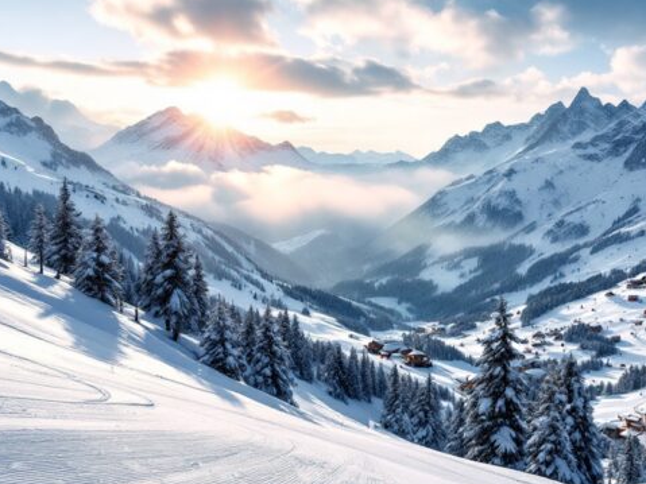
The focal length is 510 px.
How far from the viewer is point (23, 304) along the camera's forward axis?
127 ft

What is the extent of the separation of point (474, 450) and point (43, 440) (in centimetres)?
3005

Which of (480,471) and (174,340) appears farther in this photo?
(174,340)

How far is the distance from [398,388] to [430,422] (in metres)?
7.55

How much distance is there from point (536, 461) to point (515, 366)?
6.33 m

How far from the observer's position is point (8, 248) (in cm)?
8247

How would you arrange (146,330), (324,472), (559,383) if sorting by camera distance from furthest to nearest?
1. (146,330)
2. (559,383)
3. (324,472)

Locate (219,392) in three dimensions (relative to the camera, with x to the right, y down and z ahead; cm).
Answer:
(-612, 932, 3171)

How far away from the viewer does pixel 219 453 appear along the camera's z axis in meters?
11.8

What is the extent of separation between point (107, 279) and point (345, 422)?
1184 inches

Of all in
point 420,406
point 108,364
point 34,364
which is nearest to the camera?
point 34,364

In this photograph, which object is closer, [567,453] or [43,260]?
[567,453]

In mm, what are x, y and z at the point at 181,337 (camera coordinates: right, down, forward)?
(-15054, 10695, 57887)

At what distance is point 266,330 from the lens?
5562 cm

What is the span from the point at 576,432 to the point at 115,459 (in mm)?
33169

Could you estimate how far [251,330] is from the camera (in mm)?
58389

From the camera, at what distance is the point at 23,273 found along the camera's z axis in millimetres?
54023

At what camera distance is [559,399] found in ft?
107

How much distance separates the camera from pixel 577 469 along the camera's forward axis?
3159cm

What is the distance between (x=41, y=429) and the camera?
10185 millimetres

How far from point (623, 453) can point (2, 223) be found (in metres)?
87.8

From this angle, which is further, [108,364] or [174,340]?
[174,340]

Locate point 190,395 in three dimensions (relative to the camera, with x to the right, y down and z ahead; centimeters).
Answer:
(-609, 738, 2486)
